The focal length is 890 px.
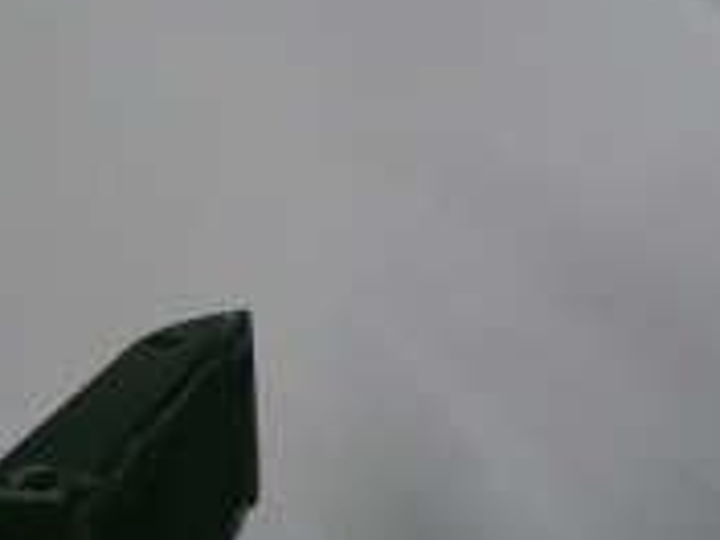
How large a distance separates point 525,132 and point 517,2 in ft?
0.14

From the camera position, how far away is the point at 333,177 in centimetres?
18.3

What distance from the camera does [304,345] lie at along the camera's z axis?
15.8 cm

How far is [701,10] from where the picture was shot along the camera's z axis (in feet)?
0.62

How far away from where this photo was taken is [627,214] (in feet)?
0.52

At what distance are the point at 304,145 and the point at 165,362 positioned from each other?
0.11 meters

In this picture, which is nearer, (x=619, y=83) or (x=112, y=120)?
(x=619, y=83)

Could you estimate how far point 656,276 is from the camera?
14.9 centimetres

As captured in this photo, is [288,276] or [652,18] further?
[652,18]

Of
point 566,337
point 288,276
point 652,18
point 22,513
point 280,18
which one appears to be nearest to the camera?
point 22,513

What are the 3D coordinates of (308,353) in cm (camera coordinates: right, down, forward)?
(-0.8, 1.5, 15.7)

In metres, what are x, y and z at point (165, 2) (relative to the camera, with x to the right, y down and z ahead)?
(-0.048, -0.068, 0.237)

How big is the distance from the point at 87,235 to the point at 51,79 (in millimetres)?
56

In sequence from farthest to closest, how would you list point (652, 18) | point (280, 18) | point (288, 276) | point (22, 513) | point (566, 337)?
point (280, 18) → point (652, 18) → point (288, 276) → point (566, 337) → point (22, 513)

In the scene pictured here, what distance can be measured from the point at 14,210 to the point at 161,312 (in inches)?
1.94

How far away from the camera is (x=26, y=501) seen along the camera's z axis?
6.5cm

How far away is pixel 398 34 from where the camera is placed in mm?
207

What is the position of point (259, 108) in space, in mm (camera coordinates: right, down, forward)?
(-21, -35, 201)

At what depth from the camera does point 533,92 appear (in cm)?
18.5

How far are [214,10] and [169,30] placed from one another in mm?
12

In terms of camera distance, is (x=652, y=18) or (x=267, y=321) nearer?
(x=267, y=321)

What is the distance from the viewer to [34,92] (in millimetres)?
224

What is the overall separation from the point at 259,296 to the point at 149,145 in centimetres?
5.4
